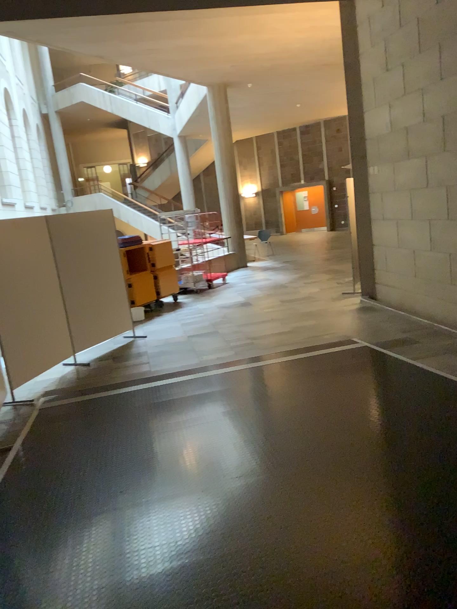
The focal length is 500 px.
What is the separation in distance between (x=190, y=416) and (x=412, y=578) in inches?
92.7

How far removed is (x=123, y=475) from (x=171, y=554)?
966mm

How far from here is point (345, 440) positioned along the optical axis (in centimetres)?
329

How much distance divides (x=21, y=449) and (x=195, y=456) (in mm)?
1646

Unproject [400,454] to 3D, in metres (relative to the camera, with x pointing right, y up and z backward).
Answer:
(1.01, -0.90, -2.99)

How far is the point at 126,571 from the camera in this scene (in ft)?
7.46

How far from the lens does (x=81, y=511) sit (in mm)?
2854

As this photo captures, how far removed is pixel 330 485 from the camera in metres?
2.75

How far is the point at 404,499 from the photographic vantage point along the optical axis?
2535 millimetres

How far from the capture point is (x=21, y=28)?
3273 millimetres

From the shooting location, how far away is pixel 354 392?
4176mm

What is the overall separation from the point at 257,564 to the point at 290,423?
1.54 metres

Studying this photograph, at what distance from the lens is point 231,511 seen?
2.63 metres

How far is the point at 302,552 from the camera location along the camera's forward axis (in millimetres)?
2225

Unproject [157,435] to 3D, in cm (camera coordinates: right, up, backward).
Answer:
(-55, -100, -381)

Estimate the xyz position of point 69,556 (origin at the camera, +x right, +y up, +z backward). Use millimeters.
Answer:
(-775, -1228, -2441)
